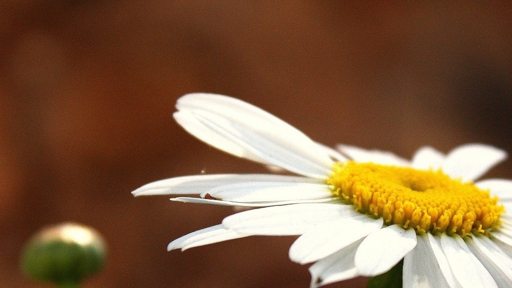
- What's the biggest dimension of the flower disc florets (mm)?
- 20 millimeters
